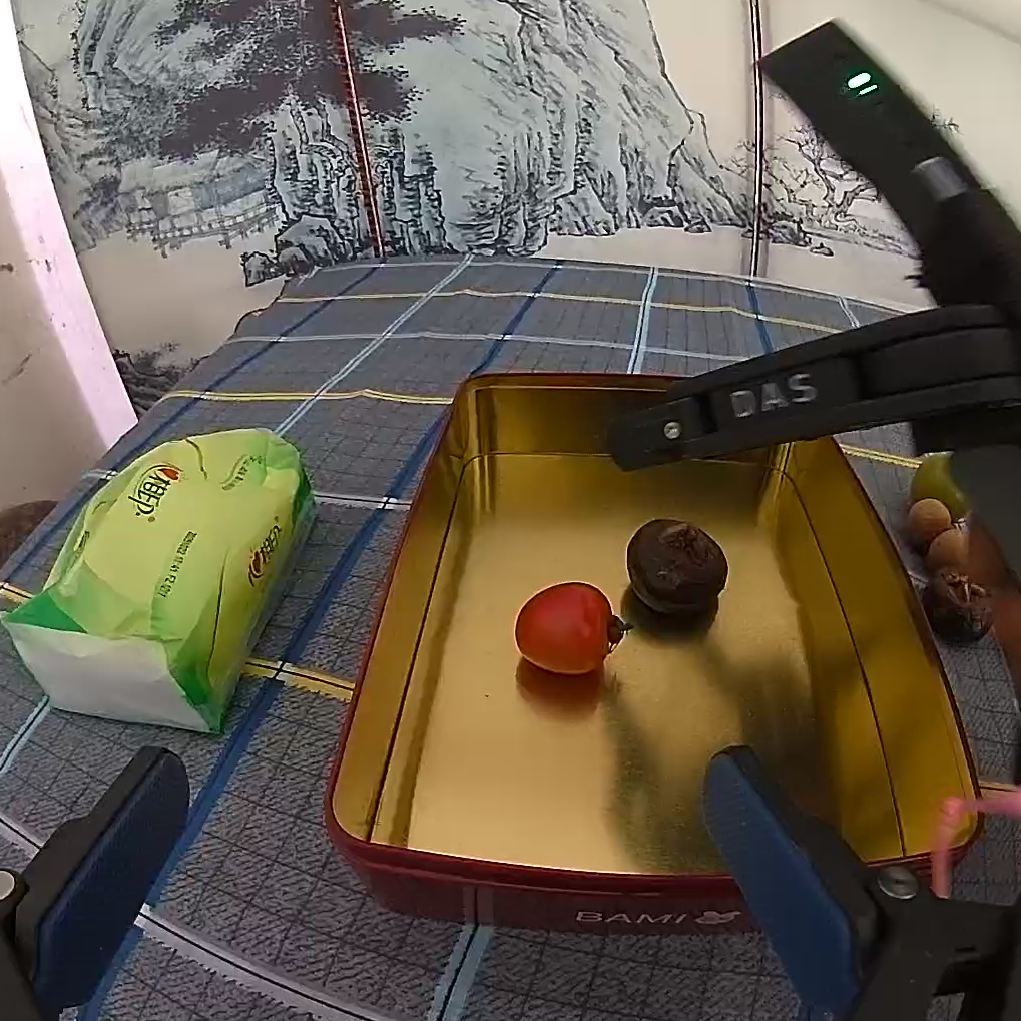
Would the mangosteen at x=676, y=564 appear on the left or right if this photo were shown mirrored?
Left.
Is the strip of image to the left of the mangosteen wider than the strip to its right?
Yes.
